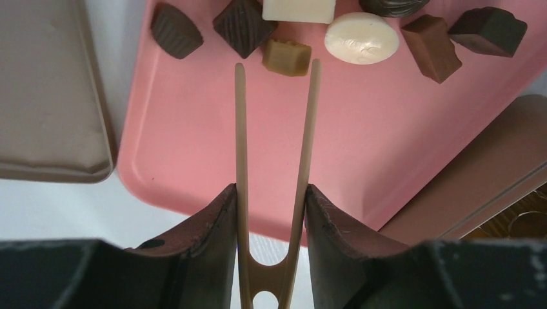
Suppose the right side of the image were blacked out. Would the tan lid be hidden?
no

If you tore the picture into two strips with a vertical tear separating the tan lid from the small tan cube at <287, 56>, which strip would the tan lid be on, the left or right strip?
left

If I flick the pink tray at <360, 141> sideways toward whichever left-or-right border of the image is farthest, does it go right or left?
left

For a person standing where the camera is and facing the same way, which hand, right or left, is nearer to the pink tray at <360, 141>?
right

